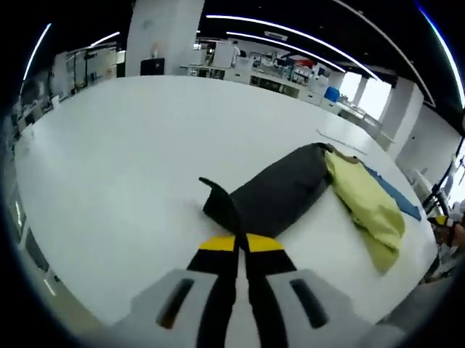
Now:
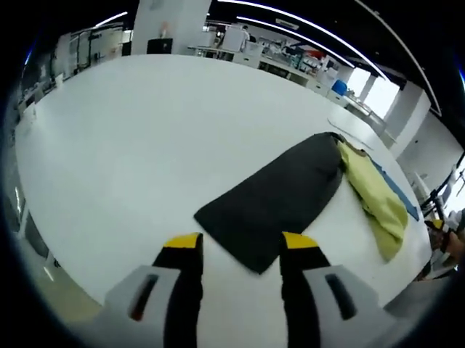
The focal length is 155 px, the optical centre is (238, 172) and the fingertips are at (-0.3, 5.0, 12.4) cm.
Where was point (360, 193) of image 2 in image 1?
[348, 205]
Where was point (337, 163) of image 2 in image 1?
[323, 175]
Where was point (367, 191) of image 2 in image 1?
[356, 202]
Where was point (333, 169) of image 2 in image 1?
[318, 182]
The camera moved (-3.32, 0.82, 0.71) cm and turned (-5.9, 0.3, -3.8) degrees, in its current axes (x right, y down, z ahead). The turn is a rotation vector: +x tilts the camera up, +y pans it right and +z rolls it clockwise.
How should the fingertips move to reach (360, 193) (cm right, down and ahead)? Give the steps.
Same point in image 1: (348, 205)
Lens distortion: too large to triangulate
Estimated depth ≈ 23.0 cm
Right of the camera ≈ 23.7 cm
Down from the camera ≈ 4.1 cm
From the fingertips = (right, down, depth) - fingertips = (23.7, 4.1, 23.0) - (-0.3, 5.0, 12.4) = (24.0, -0.9, 10.6) cm
Is that point where the fingertips would close? no
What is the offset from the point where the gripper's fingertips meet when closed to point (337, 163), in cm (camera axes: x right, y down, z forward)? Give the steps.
Same point in image 1: (323, 175)
Lens distortion: too large to triangulate
Estimated depth ≈ 26.5 cm
Right of the camera ≈ 20.0 cm
Down from the camera ≈ -1.7 cm
From the fingertips = (right, down, depth) - fingertips = (20.0, -1.7, 26.5) - (-0.3, 5.0, 12.4) = (20.3, -6.7, 14.1) cm
Is that point where the fingertips would close? no
